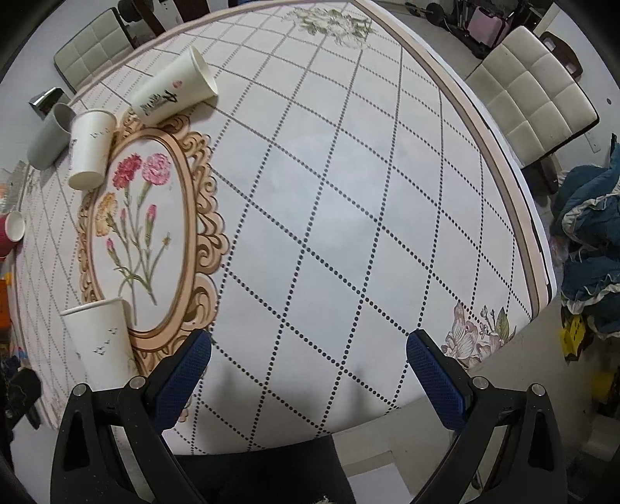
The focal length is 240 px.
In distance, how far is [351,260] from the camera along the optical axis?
198 mm

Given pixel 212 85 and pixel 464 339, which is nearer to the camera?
pixel 464 339

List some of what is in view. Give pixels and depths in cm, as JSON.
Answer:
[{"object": "table", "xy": [349, 202], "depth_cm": 20.4}]

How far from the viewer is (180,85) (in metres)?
0.168

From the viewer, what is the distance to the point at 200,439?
0.176 metres

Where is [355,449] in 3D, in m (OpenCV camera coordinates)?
(0.210, 0.830, 0.810)

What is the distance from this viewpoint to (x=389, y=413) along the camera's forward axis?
0.598 feet

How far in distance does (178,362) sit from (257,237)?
0.135m

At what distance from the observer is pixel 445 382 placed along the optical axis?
69mm

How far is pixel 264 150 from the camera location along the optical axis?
210 millimetres

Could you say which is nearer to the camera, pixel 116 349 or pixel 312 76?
pixel 116 349

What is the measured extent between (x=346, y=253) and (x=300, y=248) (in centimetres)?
3.8

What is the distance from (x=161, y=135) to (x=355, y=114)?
0.225 meters

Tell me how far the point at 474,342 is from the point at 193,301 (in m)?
0.274

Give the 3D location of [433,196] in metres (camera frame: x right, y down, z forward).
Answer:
(0.123, -0.065, 0.206)

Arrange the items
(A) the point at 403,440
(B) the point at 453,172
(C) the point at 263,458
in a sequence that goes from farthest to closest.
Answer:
1. (A) the point at 403,440
2. (B) the point at 453,172
3. (C) the point at 263,458

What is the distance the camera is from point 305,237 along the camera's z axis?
7.88 inches

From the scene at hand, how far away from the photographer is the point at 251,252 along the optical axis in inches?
7.81
